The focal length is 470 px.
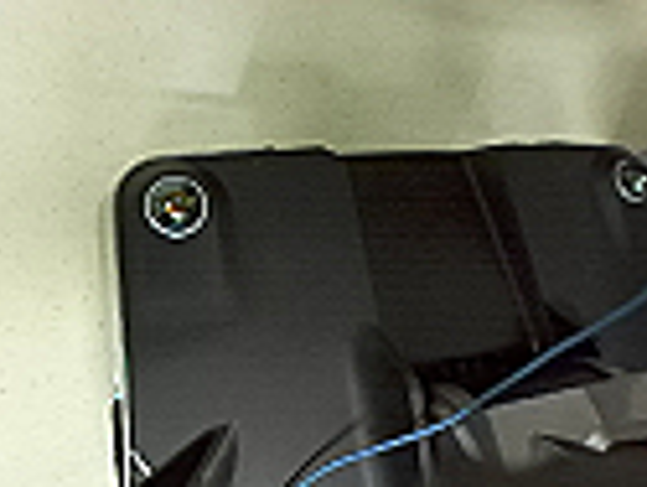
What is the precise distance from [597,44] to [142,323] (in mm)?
1111

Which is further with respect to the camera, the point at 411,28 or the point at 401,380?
the point at 411,28

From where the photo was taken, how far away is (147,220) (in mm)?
401

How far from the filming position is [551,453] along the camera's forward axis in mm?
272

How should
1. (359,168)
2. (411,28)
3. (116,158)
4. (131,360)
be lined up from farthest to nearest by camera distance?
(411,28), (116,158), (359,168), (131,360)

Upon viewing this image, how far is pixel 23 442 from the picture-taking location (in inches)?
23.13

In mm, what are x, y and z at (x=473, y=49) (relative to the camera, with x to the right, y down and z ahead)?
(293, -381, 935)

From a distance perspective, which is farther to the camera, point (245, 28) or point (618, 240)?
point (245, 28)

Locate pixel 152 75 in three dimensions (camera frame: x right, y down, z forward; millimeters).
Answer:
(-267, -263, 726)

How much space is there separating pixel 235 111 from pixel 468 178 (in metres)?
0.392

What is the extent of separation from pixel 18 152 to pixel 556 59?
1.012 metres

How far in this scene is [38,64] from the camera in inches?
26.67

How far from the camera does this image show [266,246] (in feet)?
1.413

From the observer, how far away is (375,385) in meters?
0.410

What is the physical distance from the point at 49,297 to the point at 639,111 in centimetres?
119.6

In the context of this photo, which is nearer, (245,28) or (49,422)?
(49,422)

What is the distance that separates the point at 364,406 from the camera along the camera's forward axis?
40.2 centimetres

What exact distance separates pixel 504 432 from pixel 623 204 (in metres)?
0.381

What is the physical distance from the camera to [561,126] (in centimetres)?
96.9

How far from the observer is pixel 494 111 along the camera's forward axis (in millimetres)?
925

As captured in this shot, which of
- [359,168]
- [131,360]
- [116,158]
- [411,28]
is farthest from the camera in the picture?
[411,28]

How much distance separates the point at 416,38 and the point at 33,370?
0.839 metres

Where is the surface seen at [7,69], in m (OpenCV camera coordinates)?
(-0.457, -0.251, 0.664)
